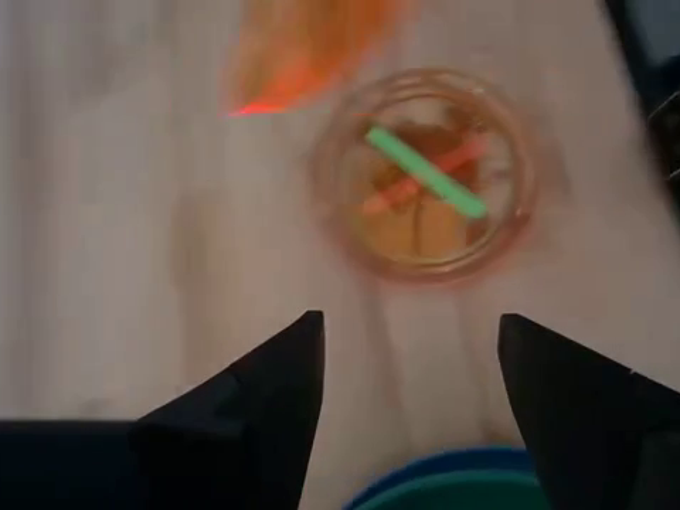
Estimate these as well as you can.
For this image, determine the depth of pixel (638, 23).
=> 0.31m
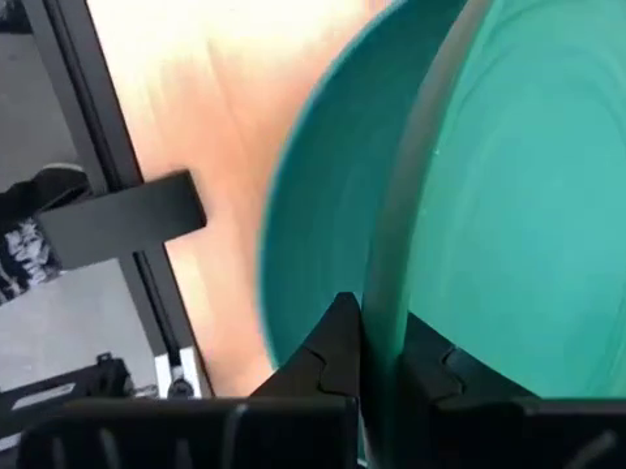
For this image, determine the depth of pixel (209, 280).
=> 0.19m
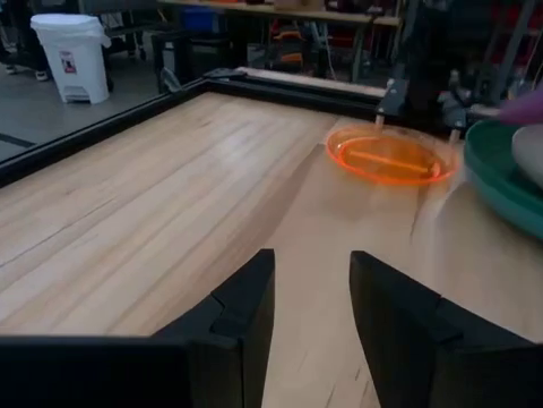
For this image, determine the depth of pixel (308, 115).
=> 0.57m
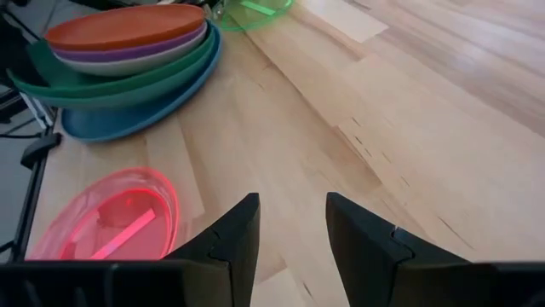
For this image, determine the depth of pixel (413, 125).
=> 0.24m
